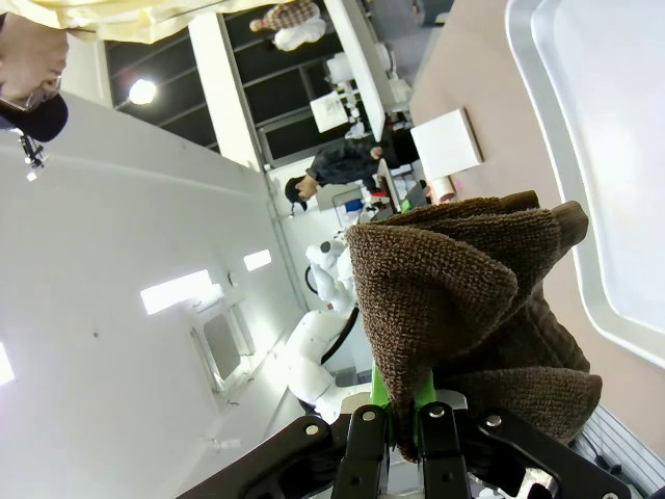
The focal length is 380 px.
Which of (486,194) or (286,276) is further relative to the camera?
(286,276)

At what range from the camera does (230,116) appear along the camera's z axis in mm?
6109

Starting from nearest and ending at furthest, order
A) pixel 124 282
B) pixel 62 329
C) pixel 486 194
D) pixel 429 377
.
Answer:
pixel 429 377, pixel 486 194, pixel 62 329, pixel 124 282

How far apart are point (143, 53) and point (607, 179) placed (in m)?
7.032

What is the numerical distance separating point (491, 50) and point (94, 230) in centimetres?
232.7

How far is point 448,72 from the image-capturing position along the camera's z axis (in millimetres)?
614

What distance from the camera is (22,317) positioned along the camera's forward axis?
1351 mm

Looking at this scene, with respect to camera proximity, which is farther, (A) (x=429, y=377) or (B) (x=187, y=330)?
(B) (x=187, y=330)

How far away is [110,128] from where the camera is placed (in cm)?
241.1

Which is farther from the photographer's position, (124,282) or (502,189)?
(124,282)

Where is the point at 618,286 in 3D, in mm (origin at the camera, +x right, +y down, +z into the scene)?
(298, 26, 306)

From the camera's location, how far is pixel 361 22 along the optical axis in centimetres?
175.7

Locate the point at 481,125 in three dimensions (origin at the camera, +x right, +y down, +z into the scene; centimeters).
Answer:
(25.4, -22.4, 56.2)

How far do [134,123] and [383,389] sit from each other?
333.5 cm

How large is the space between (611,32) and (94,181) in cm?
263.1

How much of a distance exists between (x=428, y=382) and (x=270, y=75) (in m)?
7.155

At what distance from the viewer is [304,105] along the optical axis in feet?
20.965

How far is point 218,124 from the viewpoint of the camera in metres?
6.112

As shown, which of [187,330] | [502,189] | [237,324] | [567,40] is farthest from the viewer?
[237,324]

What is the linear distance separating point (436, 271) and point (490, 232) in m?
0.026

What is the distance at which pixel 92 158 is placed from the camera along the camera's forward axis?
2158 millimetres

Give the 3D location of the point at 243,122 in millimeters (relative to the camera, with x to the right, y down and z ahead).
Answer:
(-1429, -2388, 6120)

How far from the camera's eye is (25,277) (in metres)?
1.433
